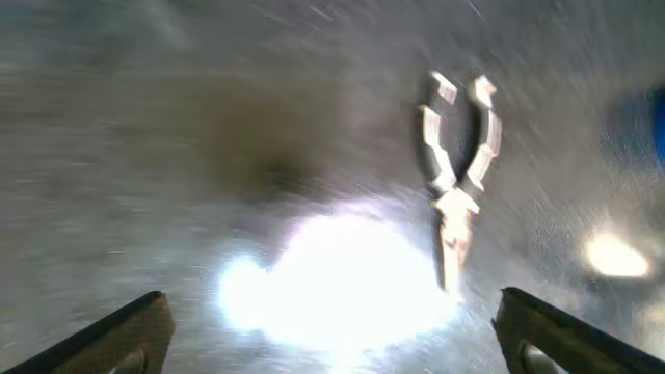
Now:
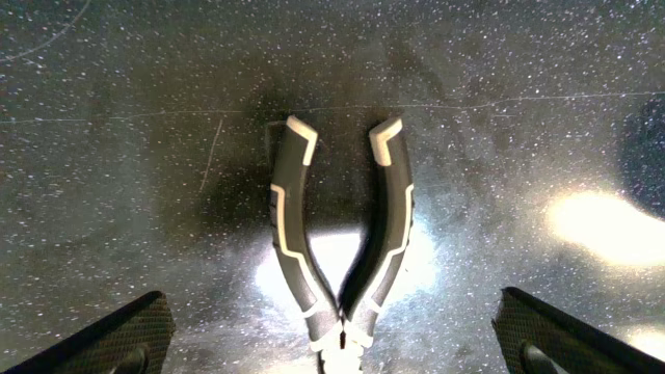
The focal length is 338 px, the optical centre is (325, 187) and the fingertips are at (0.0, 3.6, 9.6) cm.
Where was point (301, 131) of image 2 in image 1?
[437, 77]
